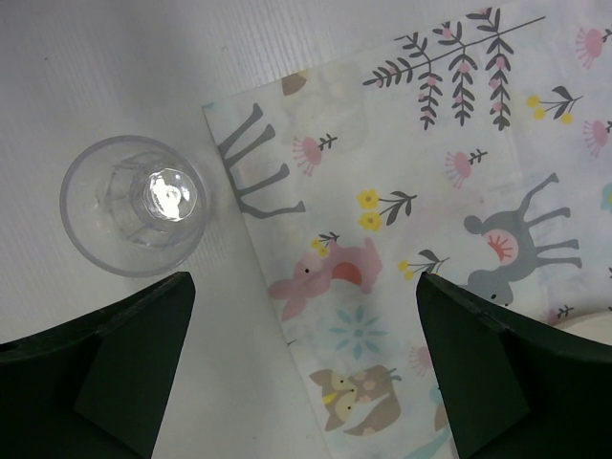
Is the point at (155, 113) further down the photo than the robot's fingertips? No.
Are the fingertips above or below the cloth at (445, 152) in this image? In the image, the fingertips are below the cloth at (445, 152).
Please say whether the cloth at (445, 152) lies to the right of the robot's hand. Yes
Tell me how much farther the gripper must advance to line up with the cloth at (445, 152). Around 114 mm to go.
